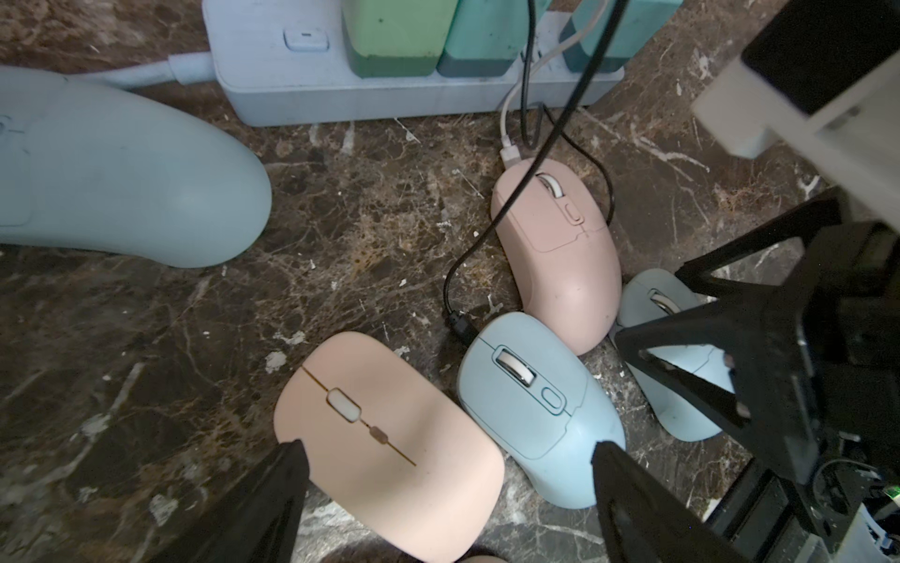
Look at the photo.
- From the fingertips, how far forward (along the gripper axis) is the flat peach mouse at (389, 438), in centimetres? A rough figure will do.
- approx. 3 cm
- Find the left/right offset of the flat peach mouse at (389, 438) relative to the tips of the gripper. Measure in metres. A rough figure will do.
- 0.02 m to the left
